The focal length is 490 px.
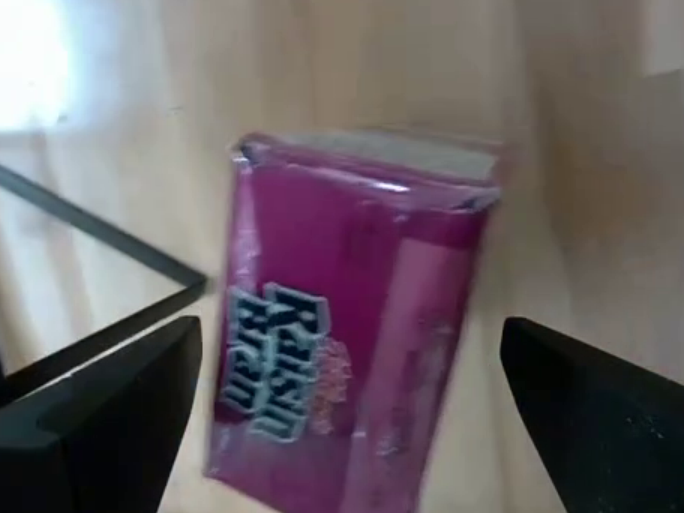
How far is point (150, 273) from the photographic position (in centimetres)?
24.9

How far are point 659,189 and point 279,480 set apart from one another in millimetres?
154

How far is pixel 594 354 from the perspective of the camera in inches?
3.44

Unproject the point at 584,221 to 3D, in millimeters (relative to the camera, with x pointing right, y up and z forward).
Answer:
(86, 13, 177)

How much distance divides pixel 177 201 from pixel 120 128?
0.151 feet

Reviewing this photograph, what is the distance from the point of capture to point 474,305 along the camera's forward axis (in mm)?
198

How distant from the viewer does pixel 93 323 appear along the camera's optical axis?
0.27m

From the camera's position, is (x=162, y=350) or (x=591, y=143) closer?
(x=162, y=350)

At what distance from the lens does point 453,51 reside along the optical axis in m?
0.18

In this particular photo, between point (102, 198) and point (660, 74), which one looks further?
point (102, 198)

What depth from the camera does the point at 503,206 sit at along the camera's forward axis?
184 mm

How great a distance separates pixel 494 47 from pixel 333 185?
12.8 centimetres

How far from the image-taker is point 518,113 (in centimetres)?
17.4

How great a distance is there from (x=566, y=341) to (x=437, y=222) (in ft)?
0.14

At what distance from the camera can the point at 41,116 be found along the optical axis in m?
0.25

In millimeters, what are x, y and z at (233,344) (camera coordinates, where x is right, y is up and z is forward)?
(-19, -16, 86)

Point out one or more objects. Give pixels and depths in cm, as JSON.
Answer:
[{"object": "magenta box", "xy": [342, 320], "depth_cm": 7.7}]

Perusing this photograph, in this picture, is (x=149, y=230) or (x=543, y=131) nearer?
(x=543, y=131)
